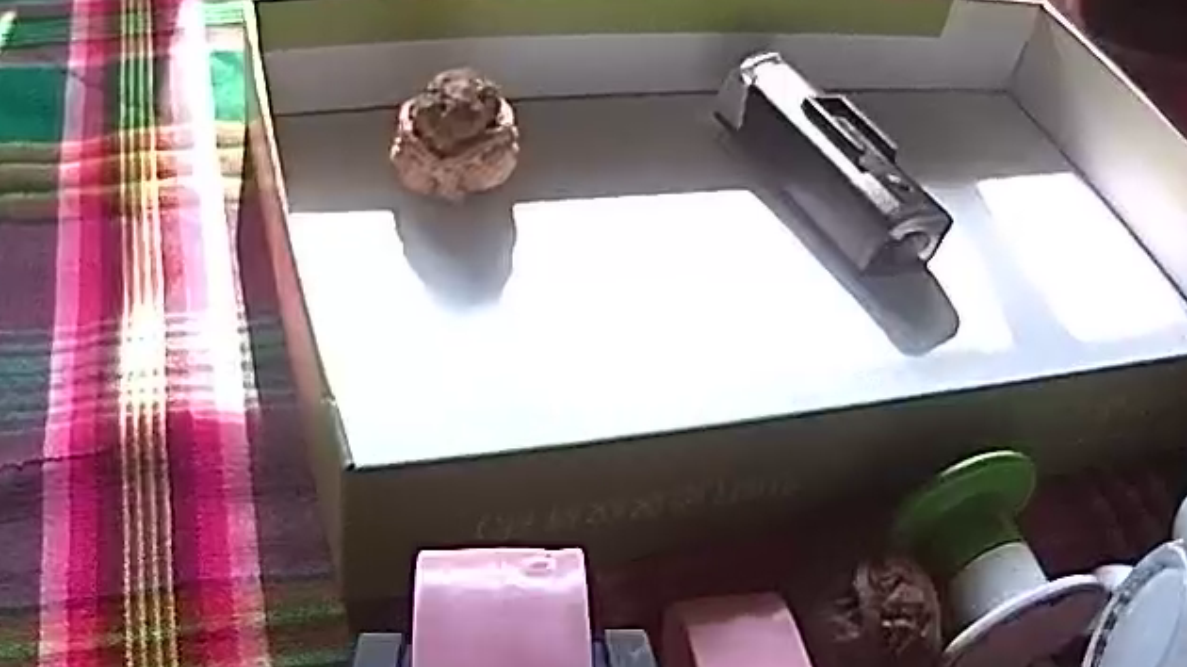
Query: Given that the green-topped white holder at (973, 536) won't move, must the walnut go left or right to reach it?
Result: right
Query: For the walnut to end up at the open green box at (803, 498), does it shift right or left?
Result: right
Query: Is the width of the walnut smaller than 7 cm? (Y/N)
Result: Y
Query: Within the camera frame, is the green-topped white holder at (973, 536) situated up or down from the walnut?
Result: down
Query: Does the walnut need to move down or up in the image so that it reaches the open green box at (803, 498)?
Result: down
